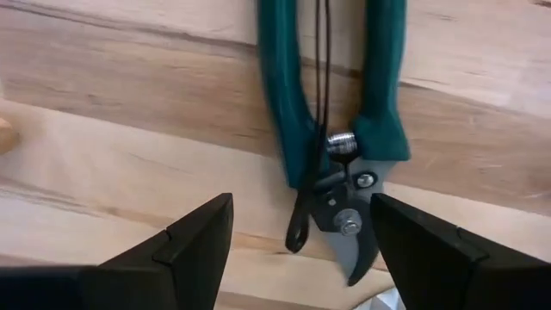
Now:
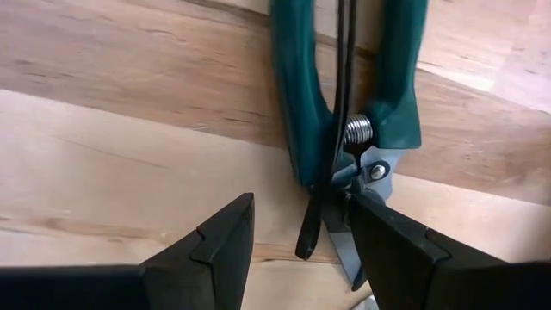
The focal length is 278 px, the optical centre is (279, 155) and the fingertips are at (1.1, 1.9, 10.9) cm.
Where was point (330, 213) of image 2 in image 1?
[320, 214]
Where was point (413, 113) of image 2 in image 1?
[398, 128]
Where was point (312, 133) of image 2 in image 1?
[297, 145]
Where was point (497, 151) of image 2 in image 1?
[517, 165]
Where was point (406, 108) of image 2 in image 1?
[390, 123]
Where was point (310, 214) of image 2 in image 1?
[296, 215]
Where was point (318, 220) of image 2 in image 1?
[306, 220]
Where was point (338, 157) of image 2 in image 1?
[322, 165]
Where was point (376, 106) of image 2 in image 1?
[360, 121]
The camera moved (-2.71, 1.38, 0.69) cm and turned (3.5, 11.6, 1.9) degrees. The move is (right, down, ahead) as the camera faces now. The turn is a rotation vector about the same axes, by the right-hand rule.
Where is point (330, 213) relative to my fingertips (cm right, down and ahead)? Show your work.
Match in image 1: (320, 214)
Lens distortion: small
With the camera's turn undone = (320, 214) rotated by (-3.5, -11.6, -1.9) degrees = (266, 231)
Shift in x = 266 - 330 = -64 px
Pixels from centre = 266 - 279 = -13 px
Depth = (focal length × move right - pixels from centre × move ahead) / shift = (278 × (-2.71) - (-13) × 0.69) / (-64) = (-753.38 - (-8.97)) / (-64) = -744.41 / (-64) = 11.6 cm
Right of the camera = (x - centre x) × depth / focal length = (330 - 279) × 11.6 / 278 = 2.1 cm
Down from the camera = (y - centre y) × depth / focal length = (213 - 155) × 11.6 / 278 = 2.4 cm
Offset = (right, down, depth) - fingertips = (2.1, 2.4, 11.6) - (1.1, 1.9, 10.9) = (1.0, 0.5, 0.7) cm
Between the fingers? yes
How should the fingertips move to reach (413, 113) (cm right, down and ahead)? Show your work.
Match in image 1: (398, 128)
Lens distortion: small
With the camera's turn undone = (398, 128) rotated by (-3.5, -11.6, -1.9) degrees = (335, 143)
Shift in x = 335 - 413 = -78 px
Pixels from centre = 335 - 279 = 56 px
Depth = (focal length × move right - pixels from centre × move ahead) / shift = (278 × (-2.71) - 56 × 0.69) / (-78) = (-753.38 - 38.64) / (-78) = -792.02 / (-78) = 10.2 cm
Right of the camera = (x - centre x) × depth / focal length = (413 - 279) × 10.2 / 278 = 4.9 cm
Down from the camera = (y - centre y) × depth / focal length = (113 - 155) × 10.2 / 278 = -1.5 cm
Offset = (right, down, depth) - fingertips = (4.9, -1.5, 10.2) - (1.1, 1.9, 10.9) = (3.8, -3.4, -0.7) cm
Between the fingers? no
